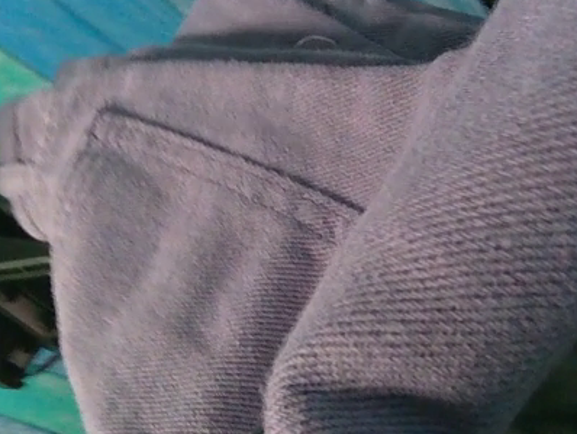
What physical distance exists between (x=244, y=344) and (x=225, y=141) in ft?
0.228

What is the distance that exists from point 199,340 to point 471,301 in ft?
0.295

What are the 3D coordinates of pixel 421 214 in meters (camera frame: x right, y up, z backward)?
(0.020, 0.000, -0.084)

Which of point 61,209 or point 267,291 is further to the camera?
point 61,209

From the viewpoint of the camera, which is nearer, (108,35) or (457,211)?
(457,211)

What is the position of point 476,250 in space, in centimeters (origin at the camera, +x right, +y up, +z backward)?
(2.6, -0.5, -7.9)

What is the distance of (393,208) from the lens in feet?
0.292

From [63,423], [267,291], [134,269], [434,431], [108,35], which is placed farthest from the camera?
[63,423]

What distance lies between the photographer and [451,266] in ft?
0.259

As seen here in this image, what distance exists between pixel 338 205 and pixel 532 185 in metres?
0.082

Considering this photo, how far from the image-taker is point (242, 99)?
184mm

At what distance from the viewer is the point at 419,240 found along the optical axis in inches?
3.23

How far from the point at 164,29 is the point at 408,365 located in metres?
0.712

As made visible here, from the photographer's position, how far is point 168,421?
13.9cm

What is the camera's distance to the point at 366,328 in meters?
0.079

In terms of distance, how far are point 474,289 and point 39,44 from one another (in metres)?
0.700

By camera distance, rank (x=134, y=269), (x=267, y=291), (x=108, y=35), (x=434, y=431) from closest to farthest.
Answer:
(x=434, y=431)
(x=267, y=291)
(x=134, y=269)
(x=108, y=35)

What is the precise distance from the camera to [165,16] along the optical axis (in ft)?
2.356

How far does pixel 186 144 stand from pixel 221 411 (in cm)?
9.2

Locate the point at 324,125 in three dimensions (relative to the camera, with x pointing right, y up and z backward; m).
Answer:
(0.011, 0.026, -0.168)

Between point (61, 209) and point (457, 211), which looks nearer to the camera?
point (457, 211)

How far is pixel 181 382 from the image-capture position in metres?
0.143

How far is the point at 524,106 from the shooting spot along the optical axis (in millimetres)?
85
